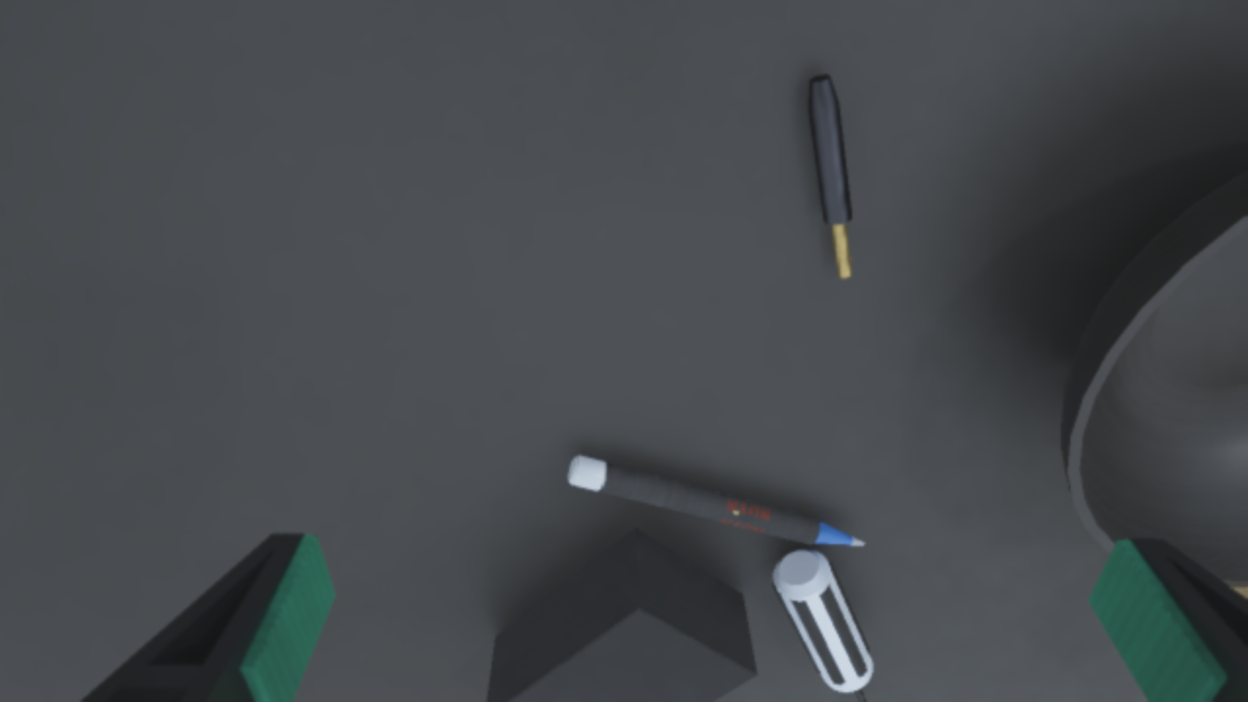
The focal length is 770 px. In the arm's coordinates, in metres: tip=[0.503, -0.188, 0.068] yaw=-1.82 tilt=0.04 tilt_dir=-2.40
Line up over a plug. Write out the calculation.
Plug: at (831, 166)
Spot straight below the gripper: (657, 189)
Gap right in the image ≈ 0.043 m
Gap up in the image ≈ 0.008 m
Image right, in the arm's axes = (cos(yaw), sin(yaw)) = (cos(-1.82), sin(-1.82)) = (-0.247, -0.969)
Image up, in the arm's axes = (-sin(yaw), cos(yaw)) = (0.969, -0.247)
Move = gap right × image right + gap up × image up = 0.043 × (-0.247, -0.969) + 0.008 × (0.969, -0.247) = (-0.003, -0.044) m
Target = tip + move = (0.503, -0.188) + (-0.003, -0.044) = (0.500, -0.232) m
Length of the move = √((-0.003)² + (-0.044)²) = 0.044 m
Already lined up (within 0.02 m)? 0.044 ≥ 0.02, so no
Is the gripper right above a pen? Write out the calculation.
Pen: at (702, 502)
Spot straight below the gripper: (657, 189)
Gap right in the image ≈ 0.016 m
Gap up in the image ≈ -0.108 m
Image right, in the arm's axes = (cos(yaw), sin(yaw)) = (cos(-1.82), sin(-1.82)) = (-0.247, -0.969)
Image up, in the arm's axes = (-sin(yaw), cos(yaw)) = (0.969, -0.247)
Move = gap right × image right + gap up × image up = 0.016 × (-0.247, -0.969) + (-0.108) × (0.969, -0.247) = (-0.109, 0.011) m
Target = tip + move = (0.503, -0.188) + (-0.109, 0.011) = (0.394, -0.177) m
Length of the move = √((-0.109)² + 0.011²) = 0.110 m
Lined up (within 0.02 m)? 0.110 ≥ 0.02, so no
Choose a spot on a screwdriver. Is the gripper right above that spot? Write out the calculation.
Screwdriver: at (823, 621)
Spot straight below the gripper: (657, 189)
Gap right in the image ≈ 0.060 m
Gap up in the image ≈ -0.156 m
Image right, in the arm's axes = (cos(yaw), sin(yaw)) = (cos(-1.82), sin(-1.82)) = (-0.247, -0.969)
Image up, in the arm's axes = (-sin(yaw), cos(yaw)) = (0.969, -0.247)
Move = gap right × image right + gap up × image up = 0.060 × (-0.247, -0.969) + (-0.156) × (0.969, -0.247) = (-0.166, -0.020) m
Target = tip + move = (0.503, -0.188) + (-0.166, -0.020) = (0.337, -0.208) m
Length of the move = √((-0.166)² + (-0.020)²) = 0.167 m
Lined up (within 0.02 m)? 0.167 ≥ 0.02, so no
